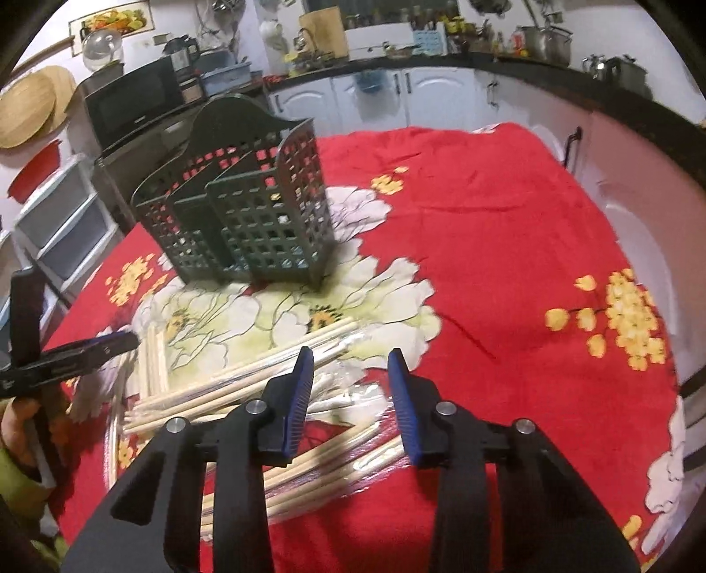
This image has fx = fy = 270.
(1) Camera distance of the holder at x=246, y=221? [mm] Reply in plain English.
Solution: The camera sees the holder at x=246, y=221 at a depth of 185 millimetres.
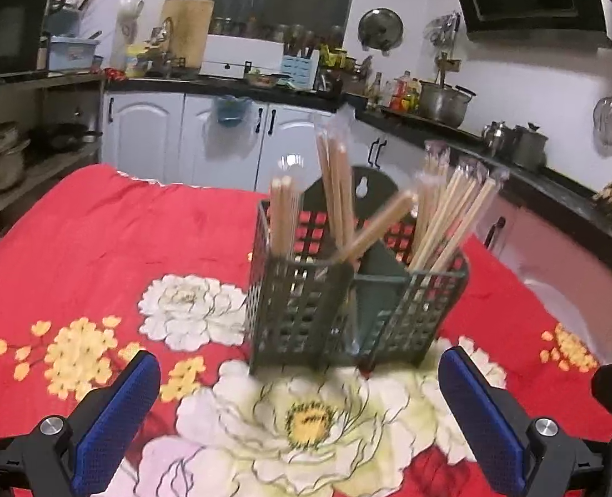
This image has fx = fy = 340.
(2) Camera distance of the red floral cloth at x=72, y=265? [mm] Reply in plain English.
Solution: The camera sees the red floral cloth at x=72, y=265 at a depth of 318 millimetres.
